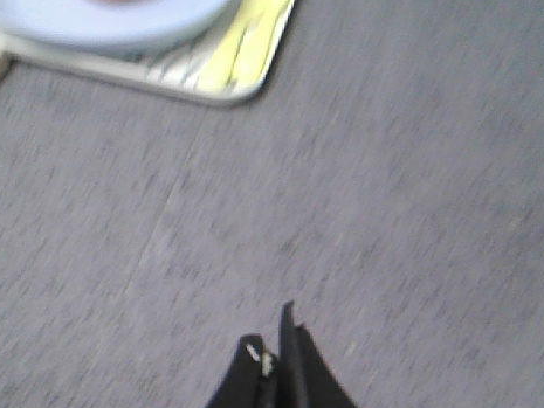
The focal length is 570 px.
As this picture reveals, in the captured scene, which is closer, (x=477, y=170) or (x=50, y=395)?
(x=50, y=395)

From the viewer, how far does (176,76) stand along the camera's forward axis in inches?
17.51

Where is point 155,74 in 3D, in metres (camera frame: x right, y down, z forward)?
(-0.089, -0.099, 0.442)

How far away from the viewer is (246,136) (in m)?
0.418

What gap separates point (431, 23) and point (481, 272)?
0.920 ft

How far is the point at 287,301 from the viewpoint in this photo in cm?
32.8

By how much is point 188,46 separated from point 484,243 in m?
0.274

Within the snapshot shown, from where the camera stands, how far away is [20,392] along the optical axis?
0.281 metres

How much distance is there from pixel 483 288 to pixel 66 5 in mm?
411

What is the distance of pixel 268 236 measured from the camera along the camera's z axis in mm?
357

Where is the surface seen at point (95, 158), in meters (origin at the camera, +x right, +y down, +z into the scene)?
(-0.119, -0.031, 0.389)

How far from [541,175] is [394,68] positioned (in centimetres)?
14.8

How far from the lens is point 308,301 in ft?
1.079

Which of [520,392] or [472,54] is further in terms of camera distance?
[472,54]

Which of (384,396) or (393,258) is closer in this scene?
(384,396)

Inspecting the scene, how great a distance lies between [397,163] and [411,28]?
0.180 m

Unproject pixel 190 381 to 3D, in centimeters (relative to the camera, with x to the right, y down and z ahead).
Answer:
(-4.2, 9.0, 29.1)

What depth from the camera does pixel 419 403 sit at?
294mm

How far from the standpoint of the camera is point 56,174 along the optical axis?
377 millimetres

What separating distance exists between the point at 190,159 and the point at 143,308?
0.120 m

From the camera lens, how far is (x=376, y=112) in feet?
1.474

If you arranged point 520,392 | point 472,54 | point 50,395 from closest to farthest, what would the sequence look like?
point 50,395
point 520,392
point 472,54

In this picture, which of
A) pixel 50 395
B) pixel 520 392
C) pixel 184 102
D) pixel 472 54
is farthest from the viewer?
pixel 472 54
